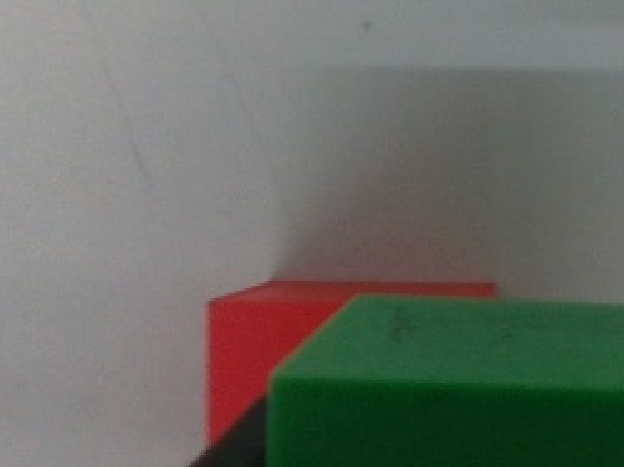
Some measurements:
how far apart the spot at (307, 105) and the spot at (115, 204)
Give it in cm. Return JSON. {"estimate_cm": 4.4}
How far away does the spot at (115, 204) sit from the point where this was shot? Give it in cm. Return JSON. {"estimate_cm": 24.1}
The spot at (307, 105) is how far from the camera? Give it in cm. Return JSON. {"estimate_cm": 23.6}
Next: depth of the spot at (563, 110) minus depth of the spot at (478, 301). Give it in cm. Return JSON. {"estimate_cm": 5.3}
